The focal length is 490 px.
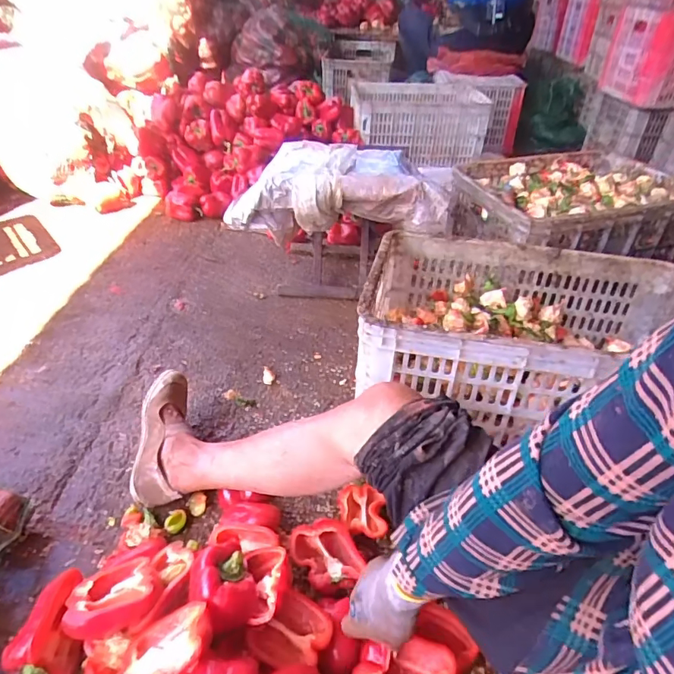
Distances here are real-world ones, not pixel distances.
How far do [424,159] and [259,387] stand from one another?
1.549m

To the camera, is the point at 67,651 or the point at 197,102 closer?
the point at 67,651

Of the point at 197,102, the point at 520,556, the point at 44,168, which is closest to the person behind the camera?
the point at 520,556

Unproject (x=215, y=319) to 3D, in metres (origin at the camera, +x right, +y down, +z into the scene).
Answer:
(-0.298, -0.042, 1.185)

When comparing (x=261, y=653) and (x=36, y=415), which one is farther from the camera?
(x=36, y=415)

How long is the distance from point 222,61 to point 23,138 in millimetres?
1261

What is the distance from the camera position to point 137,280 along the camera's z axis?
1341 millimetres

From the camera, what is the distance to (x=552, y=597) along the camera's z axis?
412 millimetres

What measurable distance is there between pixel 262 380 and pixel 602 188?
926mm

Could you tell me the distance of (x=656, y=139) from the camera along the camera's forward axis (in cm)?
189.2

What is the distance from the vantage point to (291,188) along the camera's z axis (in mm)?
1091

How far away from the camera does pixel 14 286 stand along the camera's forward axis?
4.283 feet

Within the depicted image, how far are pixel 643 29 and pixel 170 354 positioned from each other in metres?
2.090

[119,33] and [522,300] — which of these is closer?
[522,300]

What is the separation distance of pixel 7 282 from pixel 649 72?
2.354m

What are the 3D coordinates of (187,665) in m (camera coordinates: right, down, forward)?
(-0.150, 0.328, 0.484)

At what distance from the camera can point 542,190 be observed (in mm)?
1221

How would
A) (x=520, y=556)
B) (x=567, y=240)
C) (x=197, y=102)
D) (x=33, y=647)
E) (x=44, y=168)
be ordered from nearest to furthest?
(x=520, y=556), (x=33, y=647), (x=567, y=240), (x=44, y=168), (x=197, y=102)

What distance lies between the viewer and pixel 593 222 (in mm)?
1066

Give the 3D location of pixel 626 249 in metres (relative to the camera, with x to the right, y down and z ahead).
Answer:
(0.709, -0.215, 1.188)

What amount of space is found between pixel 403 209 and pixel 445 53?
187.3cm

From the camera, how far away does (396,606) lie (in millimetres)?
483

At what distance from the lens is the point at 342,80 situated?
2.478 metres
